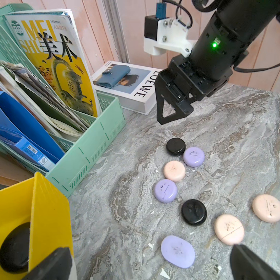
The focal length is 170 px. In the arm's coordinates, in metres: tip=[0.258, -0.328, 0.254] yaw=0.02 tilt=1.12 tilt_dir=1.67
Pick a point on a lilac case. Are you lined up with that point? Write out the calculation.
Lilac case: at (176, 251)
Going straight down, the gripper lands at: (173, 279)
Gap right in the image ≈ 0.009 m
Gap up in the image ≈ 0.036 m
Image right, in the arm's axes = (cos(yaw), sin(yaw)) = (cos(0.02), sin(0.02)) = (1.000, 0.020)
Image up, in the arm's axes = (-sin(yaw), cos(yaw)) = (-0.020, 1.000)
Move = gap right * image right + gap up * image up = 0.009 * (1.000, 0.020) + 0.036 * (-0.020, 1.000) = (0.008, 0.036) m
Target = tip + move = (0.258, -0.328) + (0.008, 0.036) = (0.266, -0.292) m
Distance to move = sqrt(0.008^2 + 0.036^2) = 0.037 m
Lined up (within 0.02 m)? 0.037 >= 0.02, so no
